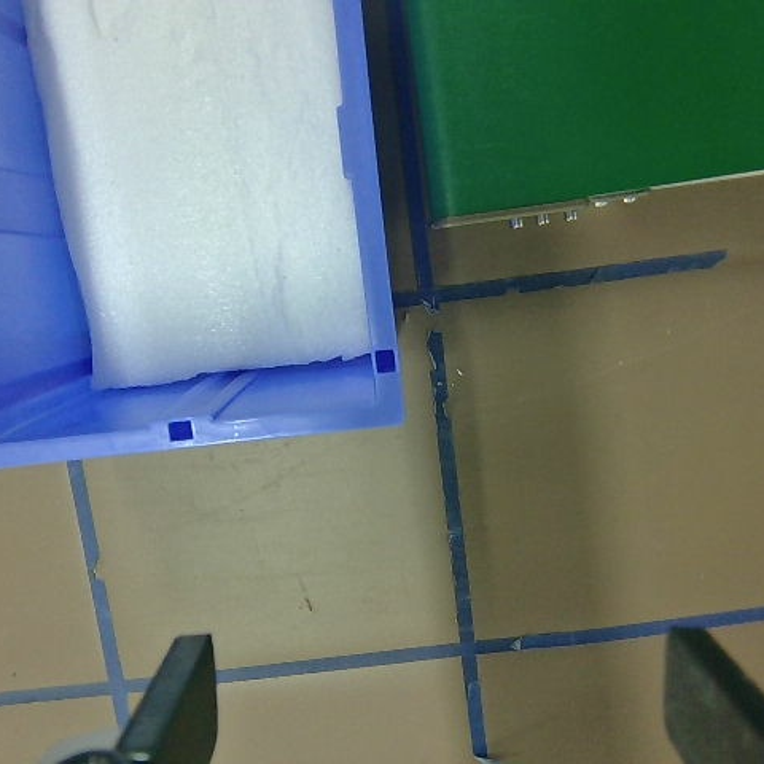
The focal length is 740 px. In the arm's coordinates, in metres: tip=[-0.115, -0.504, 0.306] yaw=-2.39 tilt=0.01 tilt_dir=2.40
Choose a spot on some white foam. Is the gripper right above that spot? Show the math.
White foam: pixel (190, 110)
Where the gripper would land: (399, 415)
Error right in the picture ≈ -0.110 m
Error up in the picture ≈ 0.177 m
Picture right, in the arm's axes = (cos(yaw), sin(yaw)) = (cos(-2.39), sin(-2.39)) = (-0.731, -0.683)
Picture up, in the arm's axes = (-sin(yaw), cos(yaw)) = (0.683, -0.731)
Move = error right · picture right + error up · picture up = -0.110 · (-0.731, -0.683) + 0.177 · (0.683, -0.731) = (0.201, -0.054) m
Goal = tip + move = (-0.115, -0.504) + (0.201, -0.054) = (0.086, -0.558) m
Distance to move = √(0.201² + (-0.054)²) = 0.208 m
Lined up (within 0.02 m)? 0.208 ≥ 0.02, so no
